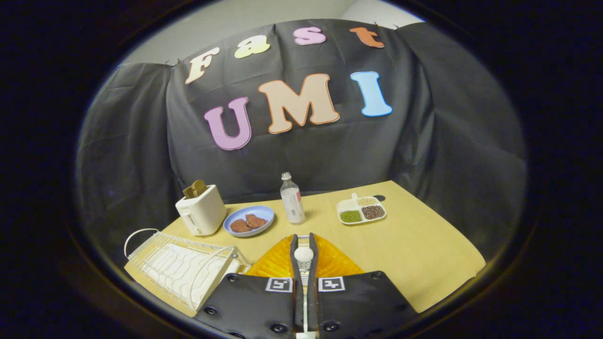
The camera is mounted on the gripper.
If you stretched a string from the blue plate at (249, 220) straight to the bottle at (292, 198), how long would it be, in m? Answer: 0.221
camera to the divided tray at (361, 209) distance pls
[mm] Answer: 495
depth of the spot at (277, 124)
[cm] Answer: 76.1
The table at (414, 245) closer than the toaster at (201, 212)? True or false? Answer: true
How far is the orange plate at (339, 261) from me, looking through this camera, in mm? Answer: 91
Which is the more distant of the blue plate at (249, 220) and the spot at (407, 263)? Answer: blue plate at (249, 220)
